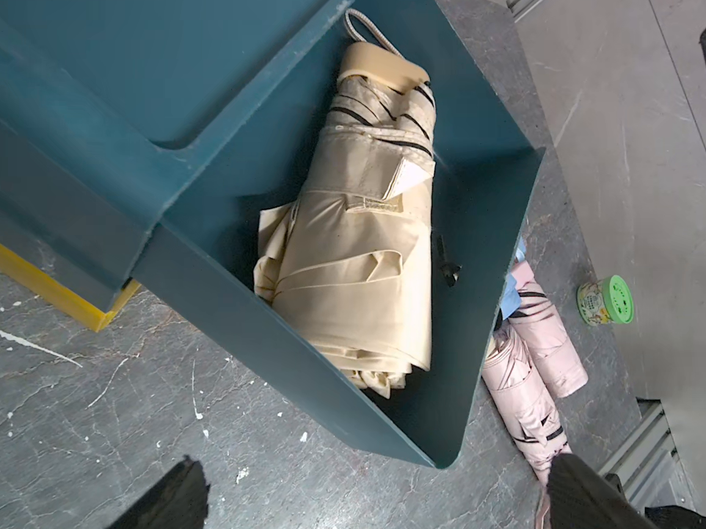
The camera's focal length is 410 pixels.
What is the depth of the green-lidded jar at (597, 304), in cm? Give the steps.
Real size ≈ 8.0 cm
Endpoints: (579, 309), (632, 296)
Size in the image = √((632 − 579)² + (309 − 296)²) = 55 px
Distance = focal length × real size / size in the image = 410 × 8.0 / 55 = 59.6 cm
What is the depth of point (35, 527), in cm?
22.9
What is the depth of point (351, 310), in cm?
15.7
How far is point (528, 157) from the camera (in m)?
0.249
